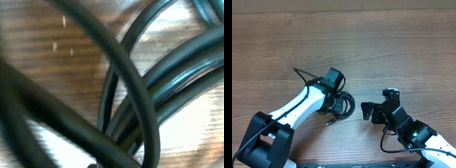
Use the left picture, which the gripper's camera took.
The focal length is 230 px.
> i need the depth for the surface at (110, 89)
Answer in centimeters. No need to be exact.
around 10 centimeters
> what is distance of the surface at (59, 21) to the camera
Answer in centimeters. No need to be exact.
around 9 centimeters
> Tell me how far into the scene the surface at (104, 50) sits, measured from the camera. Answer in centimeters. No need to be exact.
around 9 centimeters
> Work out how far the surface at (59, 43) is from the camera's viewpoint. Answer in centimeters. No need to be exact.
around 9 centimeters
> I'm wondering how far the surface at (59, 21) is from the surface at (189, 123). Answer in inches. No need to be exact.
around 3 inches
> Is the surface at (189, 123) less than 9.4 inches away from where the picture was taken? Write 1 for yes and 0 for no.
1
